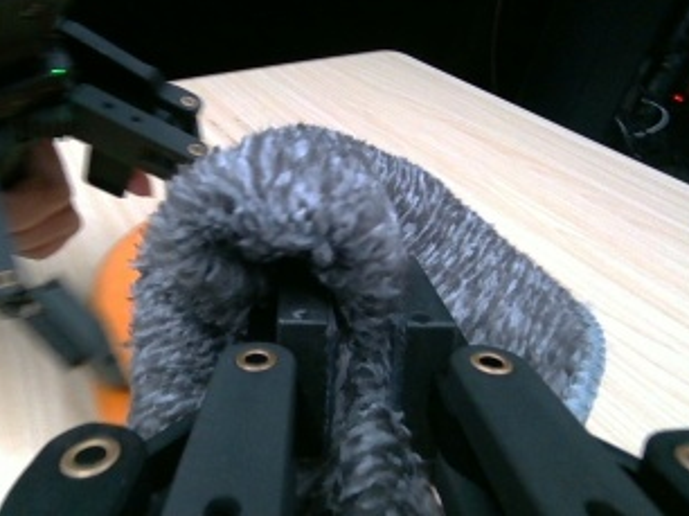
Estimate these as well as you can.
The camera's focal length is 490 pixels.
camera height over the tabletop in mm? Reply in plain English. It's 211 mm up.
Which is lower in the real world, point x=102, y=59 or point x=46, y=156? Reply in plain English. It's point x=46, y=156.
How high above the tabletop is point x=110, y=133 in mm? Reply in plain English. It's 130 mm up.
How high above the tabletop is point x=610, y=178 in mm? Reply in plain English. Its height is 0 mm.
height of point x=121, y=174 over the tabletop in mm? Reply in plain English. It's 106 mm up.
